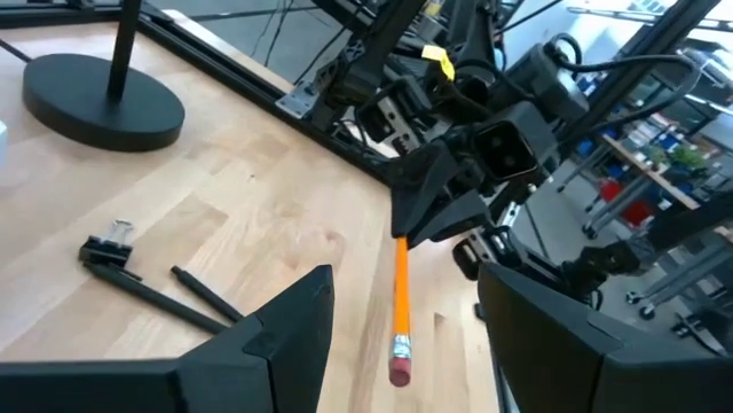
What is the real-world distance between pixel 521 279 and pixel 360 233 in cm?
43.8

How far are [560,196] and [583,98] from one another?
5394mm

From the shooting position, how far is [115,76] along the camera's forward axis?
40.5 centimetres

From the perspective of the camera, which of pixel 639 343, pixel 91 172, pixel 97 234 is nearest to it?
pixel 639 343

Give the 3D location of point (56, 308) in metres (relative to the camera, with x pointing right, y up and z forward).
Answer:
(-0.220, -0.069, 0.257)

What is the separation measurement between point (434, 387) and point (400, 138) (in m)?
0.27

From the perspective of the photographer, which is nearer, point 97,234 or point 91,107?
point 97,234

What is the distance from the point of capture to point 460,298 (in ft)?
1.78

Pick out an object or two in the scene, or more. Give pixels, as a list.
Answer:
- orange pencil (400, 301)

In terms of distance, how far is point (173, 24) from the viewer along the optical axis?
0.66 metres

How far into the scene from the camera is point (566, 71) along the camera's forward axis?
321 millimetres

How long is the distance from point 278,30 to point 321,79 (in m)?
3.45

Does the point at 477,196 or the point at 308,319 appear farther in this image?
the point at 477,196

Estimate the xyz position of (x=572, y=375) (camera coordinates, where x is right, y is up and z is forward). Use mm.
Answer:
(36, -29, 65)

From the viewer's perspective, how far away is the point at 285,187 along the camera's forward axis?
0.51 meters

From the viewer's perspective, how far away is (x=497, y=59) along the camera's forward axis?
409 millimetres

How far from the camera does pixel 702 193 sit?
12.644 feet

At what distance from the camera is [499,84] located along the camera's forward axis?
32.8cm
